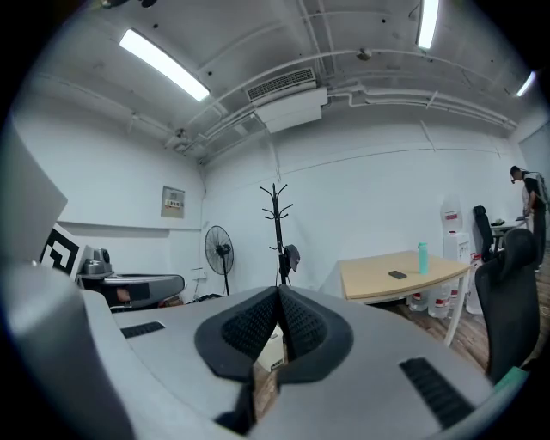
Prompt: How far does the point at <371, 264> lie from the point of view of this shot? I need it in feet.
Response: 4.2

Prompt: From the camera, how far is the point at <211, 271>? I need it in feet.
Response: 9.2

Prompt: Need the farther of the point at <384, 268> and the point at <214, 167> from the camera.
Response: point at <214, 167>

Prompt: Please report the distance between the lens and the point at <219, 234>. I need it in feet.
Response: 7.2

